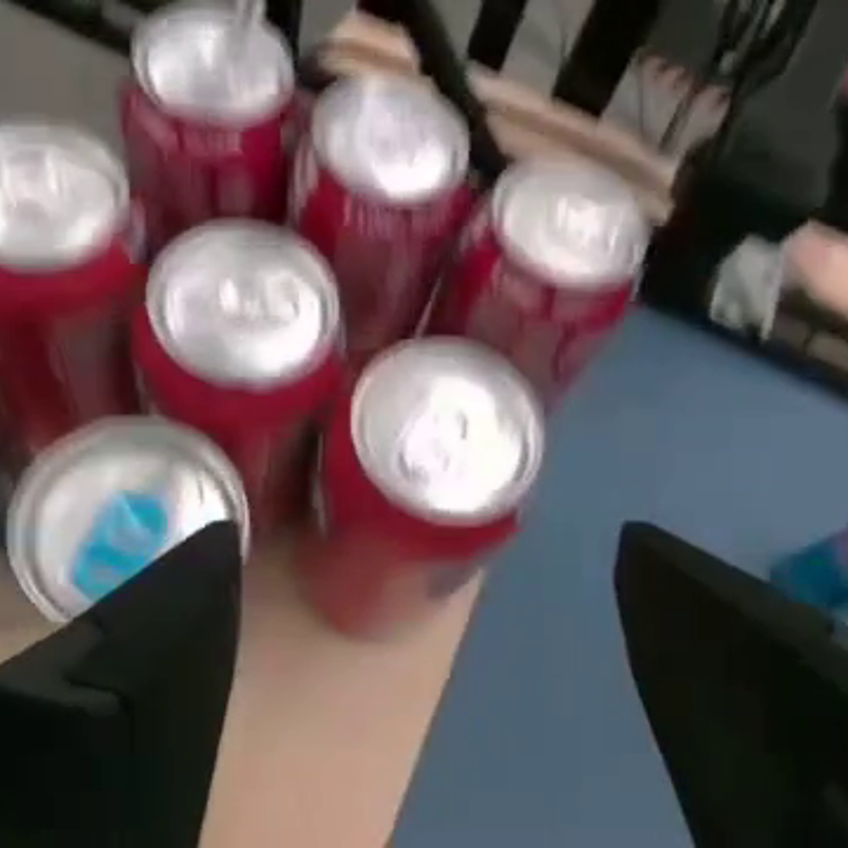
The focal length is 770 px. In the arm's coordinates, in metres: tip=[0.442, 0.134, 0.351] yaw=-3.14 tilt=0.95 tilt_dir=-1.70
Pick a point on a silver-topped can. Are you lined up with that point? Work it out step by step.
Silver-topped can: at (133, 484)
Where the gripper would land if it went straight down: (296, 778)
Error right in the image: about -0.053 m
Error up in the image: about 0.041 m
Image right, in the arm's axes = (cos(yaw), sin(yaw)) = (cos(-3.14), sin(-3.14)) = (-1.000, -0.002)
Image up, in the arm's axes = (-sin(yaw), cos(yaw)) = (0.002, -1.000)
Move = error right * image right + error up * image up = -0.053 * (-1.000, -0.002) + 0.041 * (0.002, -1.000) = (0.053, -0.041) m
Target = tip + move = (0.442, 0.134) + (0.053, -0.041) = (0.495, 0.093) m
Length of the move = sqrt(0.053^2 + (-0.041)^2) = 0.067 m
Lined up (within 0.02 m)? 0.067 >= 0.02, so no
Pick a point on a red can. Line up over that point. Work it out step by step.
Red can: at (540, 281)
Where the gripper would land if it went straight down: (296, 778)
Error right in the image: about 0.059 m
Error up in the image: about 0.131 m
Image right, in the arm's axes = (cos(yaw), sin(yaw)) = (cos(-3.14), sin(-3.14)) = (-1.000, -0.002)
Image up, in the arm's axes = (-sin(yaw), cos(yaw)) = (0.002, -1.000)
Move = error right * image right + error up * image up = 0.059 * (-1.000, -0.002) + 0.131 * (0.002, -1.000) = (-0.059, -0.131) m
Target = tip + move = (0.442, 0.134) + (-0.059, -0.131) = (0.383, 0.003) m
Length of the move = sqrt((-0.059)^2 + (-0.131)^2) = 0.144 m
Lined up before moving (within 0.02 m)? 0.144 >= 0.02, so no
